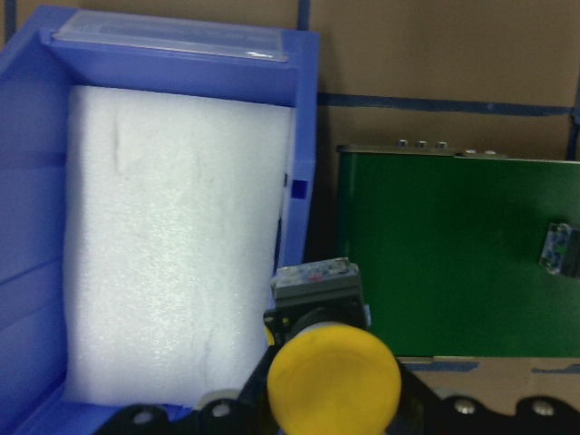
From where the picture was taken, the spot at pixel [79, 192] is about 32.9 cm away.
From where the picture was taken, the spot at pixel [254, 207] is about 33.5 cm away.
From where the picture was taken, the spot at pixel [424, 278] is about 30.6 cm away.
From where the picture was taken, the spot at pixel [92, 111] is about 32.3 cm away.
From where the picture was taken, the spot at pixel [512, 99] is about 36.1 cm away.
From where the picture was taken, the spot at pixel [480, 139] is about 36.5 cm away.
